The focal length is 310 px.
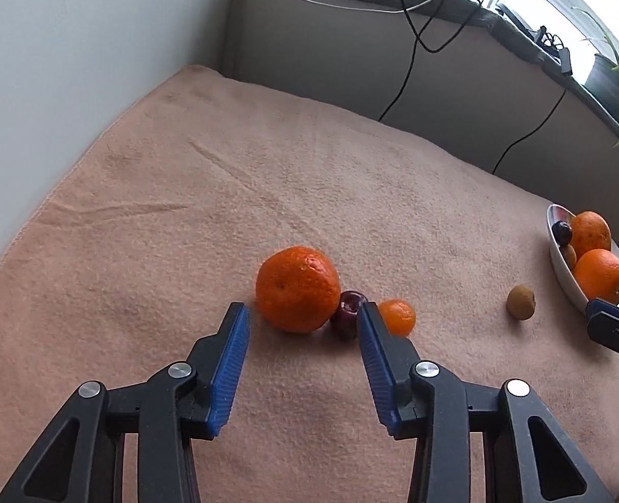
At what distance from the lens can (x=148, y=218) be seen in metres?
0.165

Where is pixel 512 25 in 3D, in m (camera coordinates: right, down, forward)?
(0.317, -0.339, 0.308)

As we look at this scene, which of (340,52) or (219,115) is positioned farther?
(340,52)

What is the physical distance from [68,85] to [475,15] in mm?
483

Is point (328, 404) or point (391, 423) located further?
point (328, 404)

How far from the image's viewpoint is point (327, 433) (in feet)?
0.410

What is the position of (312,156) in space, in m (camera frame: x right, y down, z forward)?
(0.002, -0.077, 0.246)

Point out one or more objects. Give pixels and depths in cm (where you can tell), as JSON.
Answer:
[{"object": "small kumquat", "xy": [395, 316], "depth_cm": 15.6}, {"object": "dark plum", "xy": [347, 313], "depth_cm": 15.0}, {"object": "peach cloth", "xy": [258, 197], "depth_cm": 20.2}, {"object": "mandarin", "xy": [296, 289], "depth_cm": 13.7}, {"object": "potted plant", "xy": [614, 80]}, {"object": "white wall", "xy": [28, 44]}]

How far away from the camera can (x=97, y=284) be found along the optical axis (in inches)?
5.13

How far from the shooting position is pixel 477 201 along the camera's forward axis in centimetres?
29.1

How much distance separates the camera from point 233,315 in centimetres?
10.8

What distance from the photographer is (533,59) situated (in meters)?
0.331

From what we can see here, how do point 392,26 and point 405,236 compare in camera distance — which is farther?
point 392,26

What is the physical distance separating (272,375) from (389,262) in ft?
0.360

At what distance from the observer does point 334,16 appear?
341mm

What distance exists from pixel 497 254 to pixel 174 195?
264 millimetres

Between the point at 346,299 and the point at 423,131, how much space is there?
1.337 ft

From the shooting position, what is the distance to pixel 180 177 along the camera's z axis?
0.629 ft
